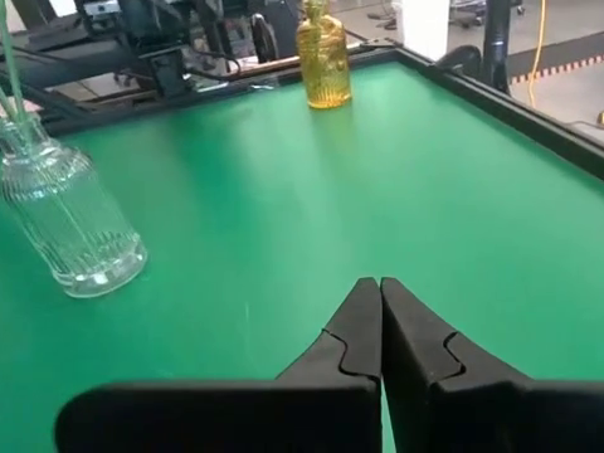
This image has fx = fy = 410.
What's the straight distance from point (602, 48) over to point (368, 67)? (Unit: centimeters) 336.5 centimeters
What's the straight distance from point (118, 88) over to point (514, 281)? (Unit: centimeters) 92.8 centimeters
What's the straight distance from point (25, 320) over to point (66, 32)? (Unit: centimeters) 89.1 centimeters
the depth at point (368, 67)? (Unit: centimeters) 67.6 centimeters
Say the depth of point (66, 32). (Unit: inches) 38.1 inches
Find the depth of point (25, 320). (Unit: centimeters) 31.2 centimeters
